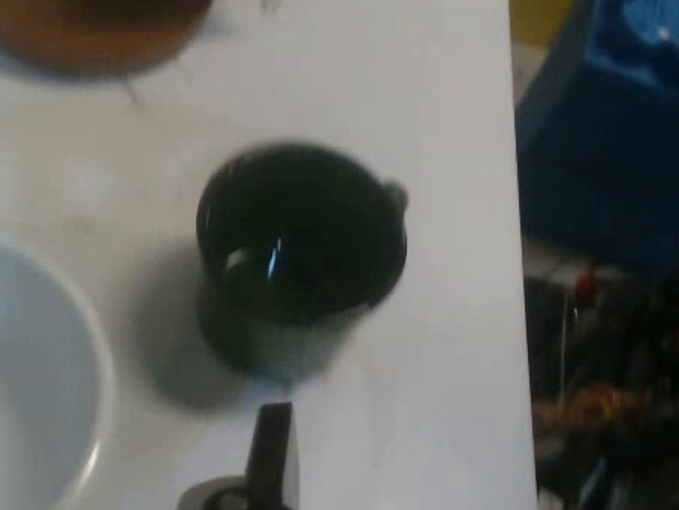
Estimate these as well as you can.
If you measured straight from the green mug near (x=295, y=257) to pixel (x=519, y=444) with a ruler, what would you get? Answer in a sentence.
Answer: The green mug near (x=295, y=257) and pixel (x=519, y=444) sit about 140 mm from each other.
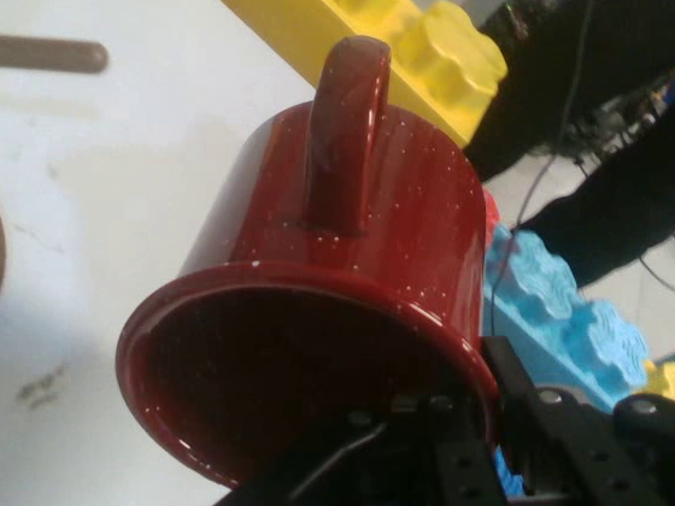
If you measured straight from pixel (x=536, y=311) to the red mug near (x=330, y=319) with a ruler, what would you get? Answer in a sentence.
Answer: Pixel (x=536, y=311) and the red mug near (x=330, y=319) sit about 683 mm from each other.
